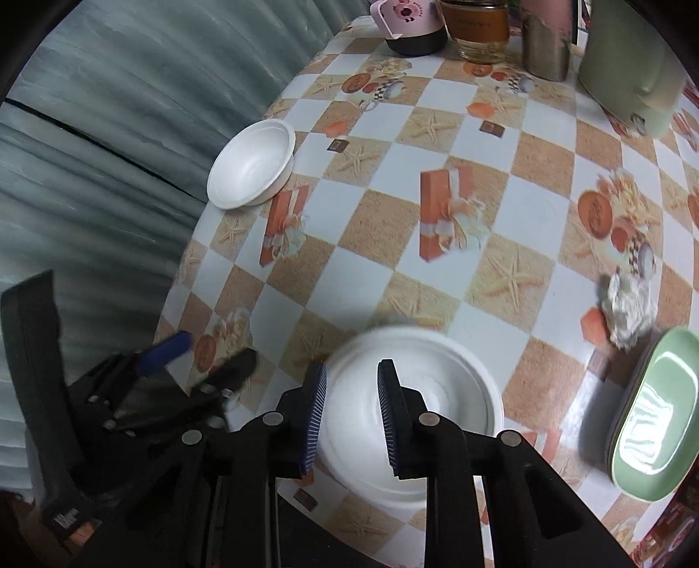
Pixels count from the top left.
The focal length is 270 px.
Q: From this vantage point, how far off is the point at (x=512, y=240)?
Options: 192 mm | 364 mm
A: 192 mm
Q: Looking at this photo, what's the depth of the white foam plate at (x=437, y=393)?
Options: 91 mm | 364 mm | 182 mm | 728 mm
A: 182 mm
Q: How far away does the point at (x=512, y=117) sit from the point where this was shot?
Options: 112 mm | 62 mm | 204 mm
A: 204 mm
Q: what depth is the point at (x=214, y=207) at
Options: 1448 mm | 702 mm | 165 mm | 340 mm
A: 340 mm
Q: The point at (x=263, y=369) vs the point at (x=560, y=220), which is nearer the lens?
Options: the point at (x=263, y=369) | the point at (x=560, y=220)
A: the point at (x=560, y=220)
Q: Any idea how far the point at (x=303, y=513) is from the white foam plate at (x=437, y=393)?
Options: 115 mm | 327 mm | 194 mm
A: 194 mm
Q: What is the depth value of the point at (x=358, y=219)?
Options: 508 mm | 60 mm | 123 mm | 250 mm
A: 250 mm
